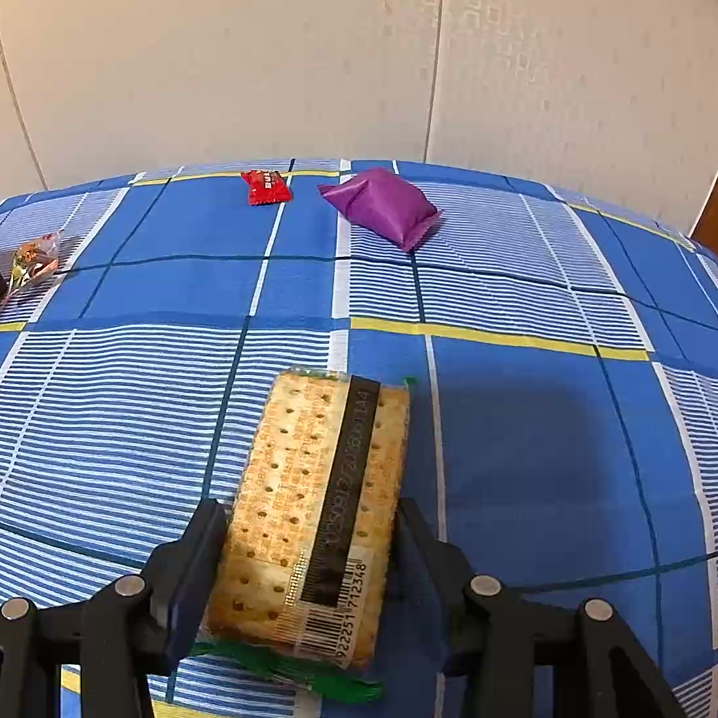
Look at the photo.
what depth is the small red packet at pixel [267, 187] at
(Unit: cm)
I'd say 23.6 cm.

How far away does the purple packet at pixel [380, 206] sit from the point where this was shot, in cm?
Approximately 19.5 cm.

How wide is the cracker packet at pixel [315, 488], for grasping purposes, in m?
Around 0.046 m across.

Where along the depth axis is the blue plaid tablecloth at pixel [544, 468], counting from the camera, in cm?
Approximately 13.1 cm.

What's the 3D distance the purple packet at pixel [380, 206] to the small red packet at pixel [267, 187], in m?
Straight line: 0.085 m.

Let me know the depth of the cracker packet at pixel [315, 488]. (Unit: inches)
Around 4.4 in.

